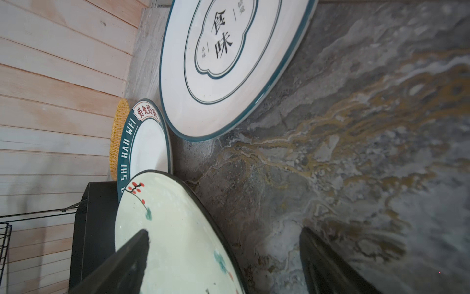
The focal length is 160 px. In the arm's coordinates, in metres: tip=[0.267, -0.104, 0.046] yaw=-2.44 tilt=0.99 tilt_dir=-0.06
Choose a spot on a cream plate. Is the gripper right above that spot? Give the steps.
Cream plate: at (178, 241)
Going straight down, the gripper lands at: (259, 223)
Error right in the picture ≈ -0.079 m
Error up in the picture ≈ -0.027 m
Picture right, in the arm's axes = (cos(yaw), sin(yaw)) = (cos(-2.44), sin(-2.44)) = (-0.764, -0.645)
Picture up, in the arm's axes = (-sin(yaw), cos(yaw)) = (0.645, -0.764)
Move = error right × picture right + error up × picture up = -0.079 × (-0.764, -0.645) + (-0.027) × (0.645, -0.764) = (0.043, 0.072) m
Goal = tip + move = (0.267, -0.104) + (0.043, 0.072) = (0.310, -0.032) m
Distance to move = √(0.043² + 0.072²) = 0.084 m
Lined up (within 0.02 m)? 0.084 ≥ 0.02, so no
